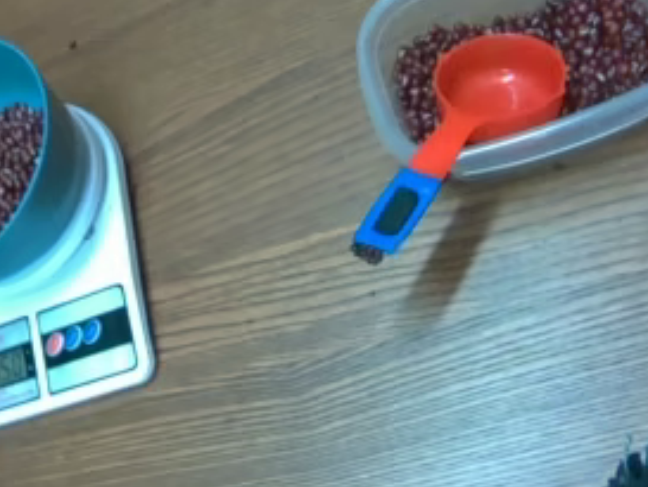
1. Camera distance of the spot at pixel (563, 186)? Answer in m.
about 0.434 m
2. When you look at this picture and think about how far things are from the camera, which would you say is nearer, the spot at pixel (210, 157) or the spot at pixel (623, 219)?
the spot at pixel (623, 219)
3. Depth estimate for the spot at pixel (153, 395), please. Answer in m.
about 0.473 m
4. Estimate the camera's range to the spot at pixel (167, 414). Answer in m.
about 0.466 m
